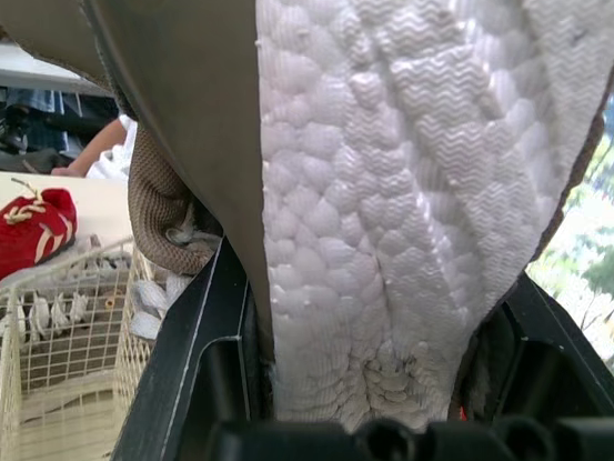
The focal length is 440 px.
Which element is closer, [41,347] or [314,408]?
[314,408]

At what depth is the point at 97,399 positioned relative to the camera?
0.378m

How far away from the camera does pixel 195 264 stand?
92 millimetres

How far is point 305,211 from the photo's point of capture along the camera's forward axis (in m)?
0.057

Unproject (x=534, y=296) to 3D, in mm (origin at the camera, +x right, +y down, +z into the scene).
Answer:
(35, 10, 67)

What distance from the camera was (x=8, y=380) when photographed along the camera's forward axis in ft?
1.011

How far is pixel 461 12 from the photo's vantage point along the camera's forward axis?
0.056 meters

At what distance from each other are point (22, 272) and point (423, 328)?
496 millimetres

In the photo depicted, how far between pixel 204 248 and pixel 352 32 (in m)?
0.055

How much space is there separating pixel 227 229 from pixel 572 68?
54mm

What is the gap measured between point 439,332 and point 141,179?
0.206ft

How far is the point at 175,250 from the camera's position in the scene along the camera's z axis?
9.1cm

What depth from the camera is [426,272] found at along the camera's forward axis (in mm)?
59

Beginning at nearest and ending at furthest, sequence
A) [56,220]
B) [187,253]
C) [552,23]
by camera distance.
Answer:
[552,23] → [187,253] → [56,220]

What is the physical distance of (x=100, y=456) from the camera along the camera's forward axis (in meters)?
0.349

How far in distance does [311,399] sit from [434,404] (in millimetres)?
21

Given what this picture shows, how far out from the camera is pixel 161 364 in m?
0.059

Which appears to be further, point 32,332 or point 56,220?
point 56,220

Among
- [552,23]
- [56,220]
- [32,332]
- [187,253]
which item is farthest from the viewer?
[56,220]

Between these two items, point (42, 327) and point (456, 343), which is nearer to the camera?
point (456, 343)

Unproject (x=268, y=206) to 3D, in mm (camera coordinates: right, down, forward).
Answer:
(-5, -3, 58)

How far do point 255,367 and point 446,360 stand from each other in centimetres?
3.0

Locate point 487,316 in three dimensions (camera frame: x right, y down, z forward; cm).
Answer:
(2.7, 1.3, 6.5)
